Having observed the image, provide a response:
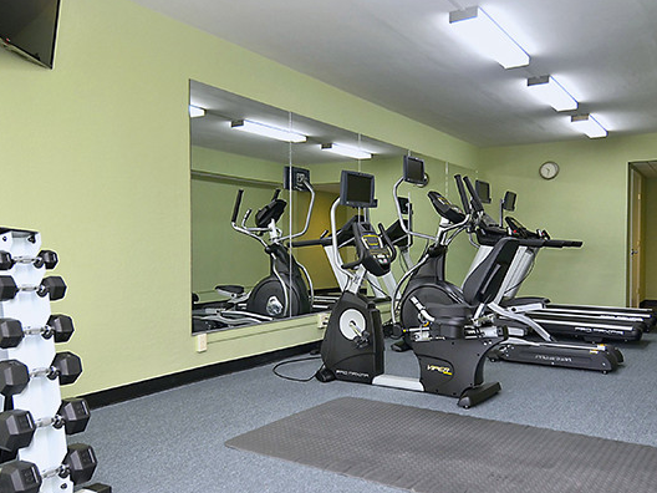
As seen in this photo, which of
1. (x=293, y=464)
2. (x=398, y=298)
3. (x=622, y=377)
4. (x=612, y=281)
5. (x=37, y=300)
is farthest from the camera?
(x=612, y=281)

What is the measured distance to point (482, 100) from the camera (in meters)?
6.53

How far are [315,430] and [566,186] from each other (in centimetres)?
708

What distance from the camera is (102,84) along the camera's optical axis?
3.80 metres

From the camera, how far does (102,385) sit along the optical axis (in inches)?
145

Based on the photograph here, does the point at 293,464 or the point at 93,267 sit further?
the point at 93,267

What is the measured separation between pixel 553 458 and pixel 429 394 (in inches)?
51.2

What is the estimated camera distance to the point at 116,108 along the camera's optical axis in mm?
3875

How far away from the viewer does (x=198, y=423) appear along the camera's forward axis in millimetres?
3359

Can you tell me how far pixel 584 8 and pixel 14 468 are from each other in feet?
14.1

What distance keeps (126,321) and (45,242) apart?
0.76 meters

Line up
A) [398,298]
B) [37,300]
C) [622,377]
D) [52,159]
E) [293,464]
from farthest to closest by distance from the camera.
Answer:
1. [398,298]
2. [622,377]
3. [52,159]
4. [293,464]
5. [37,300]

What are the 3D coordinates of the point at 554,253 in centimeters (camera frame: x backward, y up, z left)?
(-906, -11, -351)

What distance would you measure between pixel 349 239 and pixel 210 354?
155cm

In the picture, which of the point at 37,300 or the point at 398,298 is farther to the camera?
the point at 398,298

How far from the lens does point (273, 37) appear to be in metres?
4.65

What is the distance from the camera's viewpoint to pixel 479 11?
4.01m

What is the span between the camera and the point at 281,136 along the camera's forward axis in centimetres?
540

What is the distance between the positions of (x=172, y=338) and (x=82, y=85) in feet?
5.92

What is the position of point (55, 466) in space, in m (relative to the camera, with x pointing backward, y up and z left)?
(-2.19, -0.83, 1.03)

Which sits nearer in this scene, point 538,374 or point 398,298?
point 538,374

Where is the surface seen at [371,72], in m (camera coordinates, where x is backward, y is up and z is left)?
(-5.55, 1.64, -0.41)

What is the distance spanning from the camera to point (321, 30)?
447 centimetres
